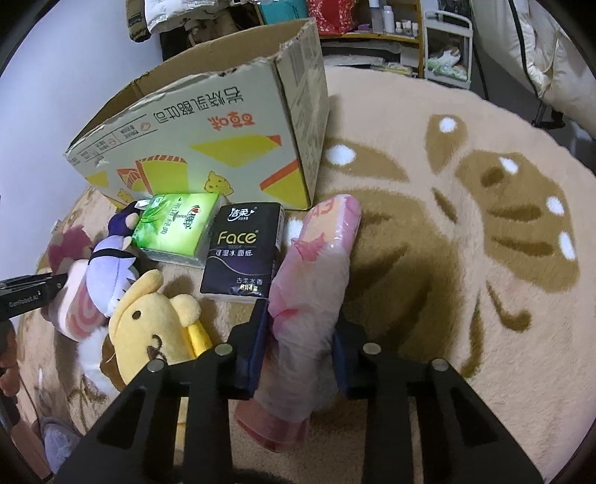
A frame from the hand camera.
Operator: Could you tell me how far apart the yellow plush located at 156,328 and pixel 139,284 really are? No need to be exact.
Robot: The distance separating the yellow plush located at 156,328 and pixel 139,284 is roughly 35 mm.
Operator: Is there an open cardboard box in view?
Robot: Yes.
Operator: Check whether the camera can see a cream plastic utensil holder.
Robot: No.
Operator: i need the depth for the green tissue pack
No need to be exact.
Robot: Looking through the camera, the green tissue pack is about 143 mm away.
